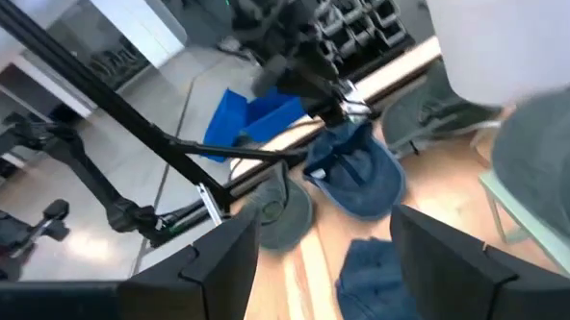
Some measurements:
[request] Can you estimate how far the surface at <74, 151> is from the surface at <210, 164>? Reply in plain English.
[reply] The straight-line distance between the surface at <210, 164> and the surface at <74, 151> is 211.9 cm.
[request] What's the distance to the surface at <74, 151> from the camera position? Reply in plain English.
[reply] From the look of it, the surface at <74, 151> is 77.8 cm from the camera.
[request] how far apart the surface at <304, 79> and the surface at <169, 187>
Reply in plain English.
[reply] Measured in 3D, the distance from the surface at <304, 79> to the surface at <169, 187> is 285.7 cm.
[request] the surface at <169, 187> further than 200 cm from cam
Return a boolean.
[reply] true
